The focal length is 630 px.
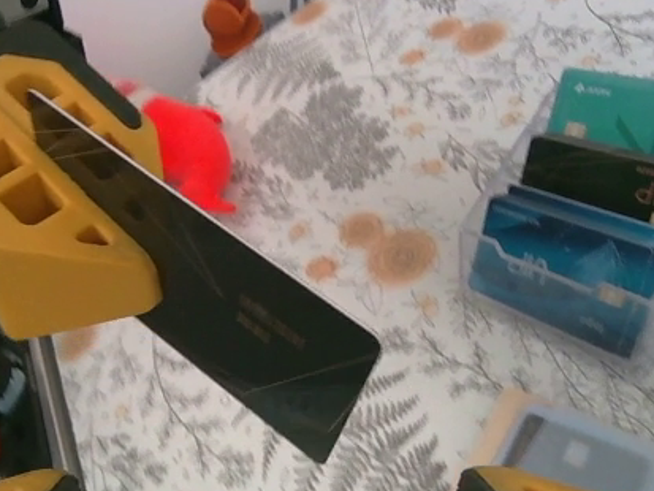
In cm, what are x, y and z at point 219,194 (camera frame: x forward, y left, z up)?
(50.4, 8.8, 4.2)

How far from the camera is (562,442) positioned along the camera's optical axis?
29.2 centimetres

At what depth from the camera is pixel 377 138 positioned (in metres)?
0.495

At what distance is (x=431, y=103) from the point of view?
49.6cm

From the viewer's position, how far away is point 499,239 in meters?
0.344

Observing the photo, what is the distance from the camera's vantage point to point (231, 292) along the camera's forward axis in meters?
0.121

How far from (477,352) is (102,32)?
21.42 inches

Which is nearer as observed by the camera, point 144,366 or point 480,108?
point 144,366

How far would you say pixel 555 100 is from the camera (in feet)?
1.171

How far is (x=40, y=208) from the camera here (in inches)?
5.11

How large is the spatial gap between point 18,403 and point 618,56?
498mm

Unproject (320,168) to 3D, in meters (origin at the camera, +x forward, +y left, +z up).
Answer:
(0.499, 0.006, 0.060)

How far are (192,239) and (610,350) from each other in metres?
0.255

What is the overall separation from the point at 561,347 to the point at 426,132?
20.5cm

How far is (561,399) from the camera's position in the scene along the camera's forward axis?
31.4 cm

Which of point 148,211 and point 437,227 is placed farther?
point 437,227

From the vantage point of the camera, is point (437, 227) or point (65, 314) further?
point (437, 227)

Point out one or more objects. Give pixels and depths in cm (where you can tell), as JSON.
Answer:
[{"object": "thin black credit card", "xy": [241, 319], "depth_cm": 12.4}, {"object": "clear stand", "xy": [613, 233]}]
